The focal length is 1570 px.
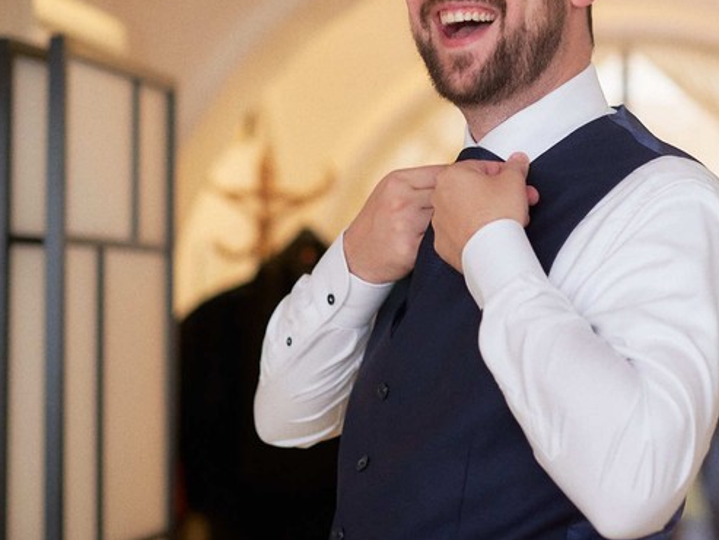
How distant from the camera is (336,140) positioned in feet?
30.2

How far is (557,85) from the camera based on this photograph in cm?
168

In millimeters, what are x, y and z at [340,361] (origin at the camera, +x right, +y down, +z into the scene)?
(-21, 104, 1812)

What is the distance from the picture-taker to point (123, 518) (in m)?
3.64

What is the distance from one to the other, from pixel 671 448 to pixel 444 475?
33 centimetres

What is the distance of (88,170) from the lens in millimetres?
3442

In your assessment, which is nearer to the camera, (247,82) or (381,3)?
(247,82)

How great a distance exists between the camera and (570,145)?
1662mm

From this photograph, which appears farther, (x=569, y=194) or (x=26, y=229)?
(x=26, y=229)

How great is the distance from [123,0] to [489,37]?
3509mm

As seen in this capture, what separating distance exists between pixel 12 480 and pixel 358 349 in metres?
1.62

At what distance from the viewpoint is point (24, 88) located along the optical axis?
129 inches

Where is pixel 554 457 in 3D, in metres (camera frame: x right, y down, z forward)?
(0.16, 0.16, 1.32)

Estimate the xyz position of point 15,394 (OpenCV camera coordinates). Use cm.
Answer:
(-69, 25, 327)

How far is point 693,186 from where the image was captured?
1.49 metres

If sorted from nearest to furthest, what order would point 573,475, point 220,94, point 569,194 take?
point 573,475, point 569,194, point 220,94

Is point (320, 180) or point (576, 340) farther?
point (320, 180)

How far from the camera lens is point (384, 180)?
177 centimetres

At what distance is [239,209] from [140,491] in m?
3.69

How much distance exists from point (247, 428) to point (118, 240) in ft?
5.99

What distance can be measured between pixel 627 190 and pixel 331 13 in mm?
4206

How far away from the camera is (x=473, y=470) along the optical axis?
1557 mm

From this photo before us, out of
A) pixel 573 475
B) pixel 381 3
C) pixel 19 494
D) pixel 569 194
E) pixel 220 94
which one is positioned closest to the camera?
pixel 573 475
